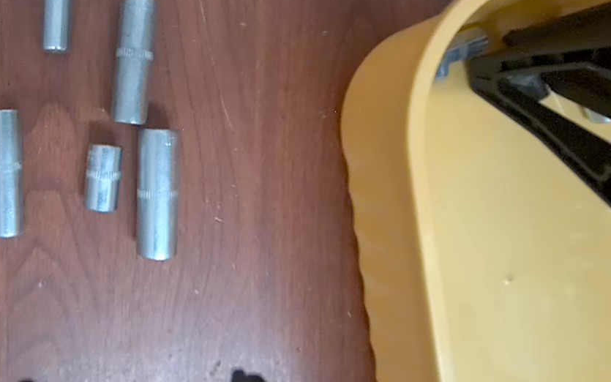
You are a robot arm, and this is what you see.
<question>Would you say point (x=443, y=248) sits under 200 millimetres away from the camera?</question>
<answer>No.</answer>
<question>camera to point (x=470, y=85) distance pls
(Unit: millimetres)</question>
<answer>Roughly 238 millimetres.</answer>
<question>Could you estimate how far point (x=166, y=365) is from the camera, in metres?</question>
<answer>Roughly 0.216 metres.</answer>
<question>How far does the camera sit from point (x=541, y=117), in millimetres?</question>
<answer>Roughly 212 millimetres.</answer>
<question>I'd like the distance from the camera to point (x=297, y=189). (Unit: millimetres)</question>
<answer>Roughly 229 millimetres.</answer>
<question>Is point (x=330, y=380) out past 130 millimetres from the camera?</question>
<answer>Yes.</answer>
